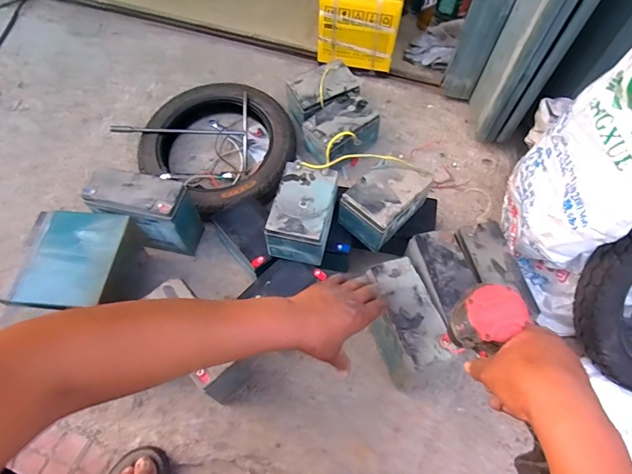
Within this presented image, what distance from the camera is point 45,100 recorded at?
103.8 cm

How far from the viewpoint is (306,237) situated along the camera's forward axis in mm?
648

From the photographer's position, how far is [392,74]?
3.446ft

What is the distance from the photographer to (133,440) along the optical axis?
69.0 cm

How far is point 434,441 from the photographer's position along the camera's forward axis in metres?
0.67

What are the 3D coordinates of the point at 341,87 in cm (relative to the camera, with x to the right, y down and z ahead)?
(6.0, -35.1, 92.0)

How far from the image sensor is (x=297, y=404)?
0.70 metres

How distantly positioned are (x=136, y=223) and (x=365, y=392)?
0.53 m

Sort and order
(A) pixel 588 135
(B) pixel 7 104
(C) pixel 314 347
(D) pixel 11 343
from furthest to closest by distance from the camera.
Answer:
1. (B) pixel 7 104
2. (A) pixel 588 135
3. (C) pixel 314 347
4. (D) pixel 11 343

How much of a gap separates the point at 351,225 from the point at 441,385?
33.4cm

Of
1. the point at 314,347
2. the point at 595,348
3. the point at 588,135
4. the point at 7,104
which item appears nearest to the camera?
the point at 314,347

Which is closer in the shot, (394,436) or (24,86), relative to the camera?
(394,436)

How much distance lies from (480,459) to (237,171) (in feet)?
2.45

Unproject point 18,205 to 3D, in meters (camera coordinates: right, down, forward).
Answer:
(-0.683, -0.073, 0.900)

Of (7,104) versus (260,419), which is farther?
(7,104)

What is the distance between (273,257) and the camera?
0.73 metres

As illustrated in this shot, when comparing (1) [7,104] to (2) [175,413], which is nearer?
(2) [175,413]

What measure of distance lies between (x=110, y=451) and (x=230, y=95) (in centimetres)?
78.7

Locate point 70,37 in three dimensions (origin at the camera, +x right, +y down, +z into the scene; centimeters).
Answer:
(-68.3, -55.6, 109.3)

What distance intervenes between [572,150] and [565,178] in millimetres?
42

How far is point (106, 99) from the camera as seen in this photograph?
1.03 metres

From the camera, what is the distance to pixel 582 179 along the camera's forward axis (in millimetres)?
543

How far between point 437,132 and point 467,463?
0.72 metres
